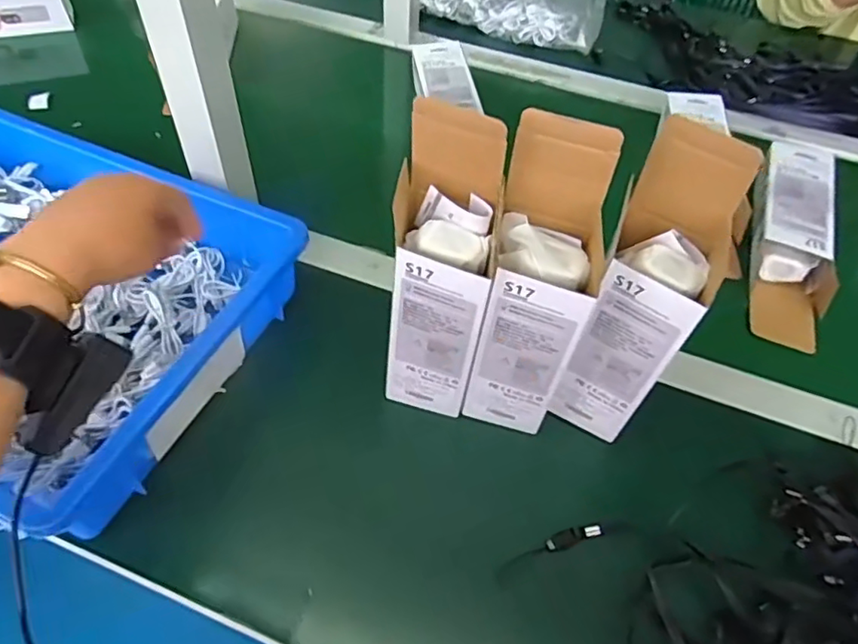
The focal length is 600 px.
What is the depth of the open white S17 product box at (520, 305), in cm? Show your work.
Edges: (575, 118), (516, 430)
Real size ≈ 22.0 cm
Size in the image = √((575 − 516)² + (430 − 118)²) = 318 px
Distance = focal length × real size ÷ size in the image = 600 × 22.0 ÷ 318 = 41.5 cm
